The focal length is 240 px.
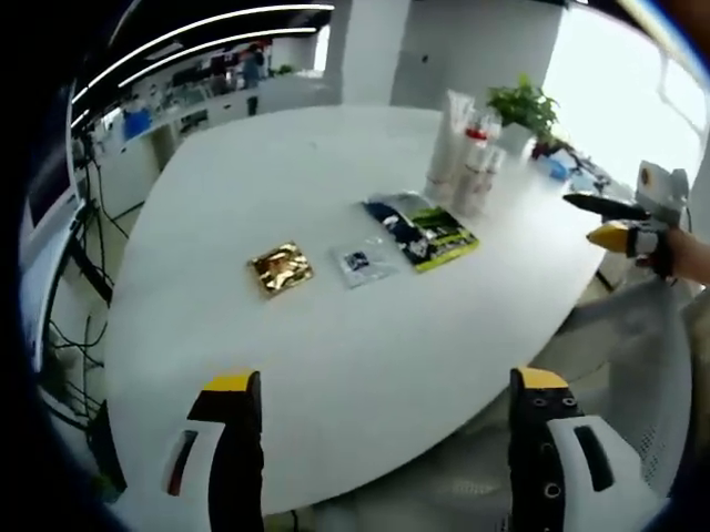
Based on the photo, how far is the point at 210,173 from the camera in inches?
15.15

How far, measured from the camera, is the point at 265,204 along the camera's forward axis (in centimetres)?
32.2

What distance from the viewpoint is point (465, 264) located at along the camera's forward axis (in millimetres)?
289

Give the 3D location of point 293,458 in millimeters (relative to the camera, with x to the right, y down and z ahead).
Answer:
(-66, 143, 130)

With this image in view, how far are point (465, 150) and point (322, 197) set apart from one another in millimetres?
237

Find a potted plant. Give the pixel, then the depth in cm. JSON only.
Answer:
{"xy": [521, 111], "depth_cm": 66.5}

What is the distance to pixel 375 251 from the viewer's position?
11.13 inches

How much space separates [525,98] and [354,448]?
1191 millimetres

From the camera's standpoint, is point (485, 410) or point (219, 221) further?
point (219, 221)

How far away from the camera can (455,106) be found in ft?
0.863

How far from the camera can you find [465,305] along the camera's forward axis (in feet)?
0.810

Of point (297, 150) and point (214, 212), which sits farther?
point (297, 150)

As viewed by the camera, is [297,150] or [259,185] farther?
[297,150]

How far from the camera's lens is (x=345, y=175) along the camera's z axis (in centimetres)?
40.1

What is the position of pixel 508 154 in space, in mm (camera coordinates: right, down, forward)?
(511, -465, 742)

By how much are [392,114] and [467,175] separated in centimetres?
76.6

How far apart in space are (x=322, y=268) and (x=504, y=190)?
462 millimetres

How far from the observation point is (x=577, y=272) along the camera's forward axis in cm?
32.3
